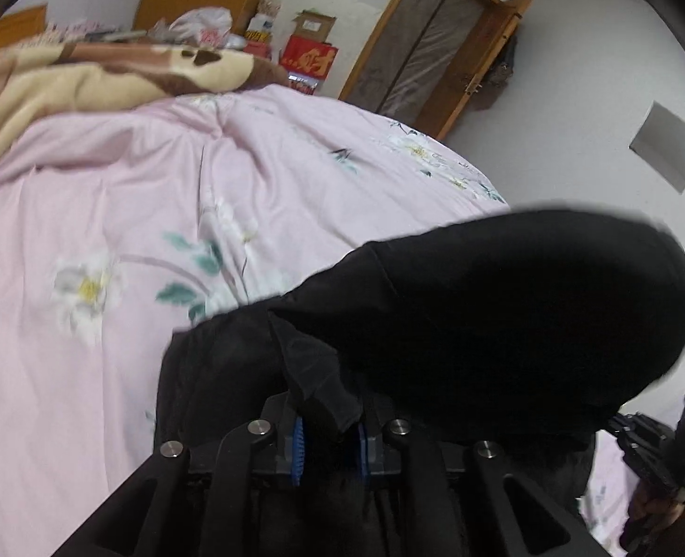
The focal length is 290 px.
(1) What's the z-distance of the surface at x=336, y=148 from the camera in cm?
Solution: Around 55.6 centimeters.
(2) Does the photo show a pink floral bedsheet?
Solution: Yep.
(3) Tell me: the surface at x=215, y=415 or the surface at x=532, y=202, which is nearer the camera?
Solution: The surface at x=215, y=415.
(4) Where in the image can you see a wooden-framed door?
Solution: x=432, y=57
